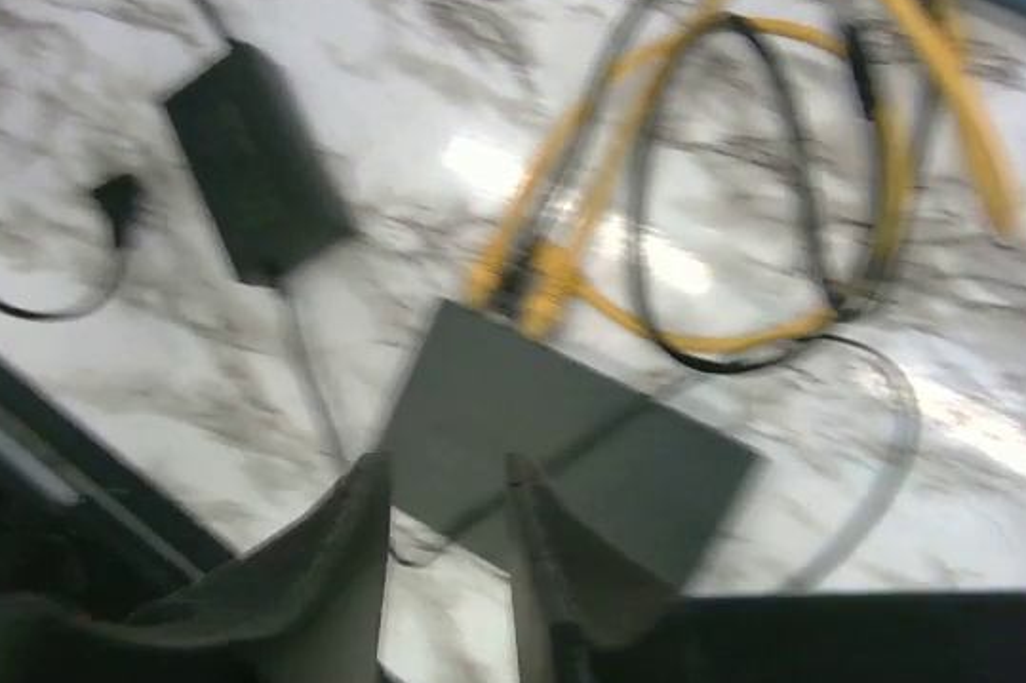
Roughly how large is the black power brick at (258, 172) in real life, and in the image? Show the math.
Physical size ≈ 11.0 cm
Edges: (208, 69), (302, 263)
Size in pixels = sqrt((302 - 208)^2 + (263 - 69)^2) = 216 px
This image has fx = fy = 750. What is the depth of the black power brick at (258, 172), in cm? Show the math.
Distance from the camera = focal length * physical size / size in pixels = 750 * 11.0 / 216 = 38.2 cm
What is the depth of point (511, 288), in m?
0.34
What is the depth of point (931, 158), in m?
0.31
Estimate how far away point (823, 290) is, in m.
0.32
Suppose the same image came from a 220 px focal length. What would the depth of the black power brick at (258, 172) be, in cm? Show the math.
Distance from the camera = focal length * physical size / size in pixels = 220 * 11.0 / 216 = 11.2 cm
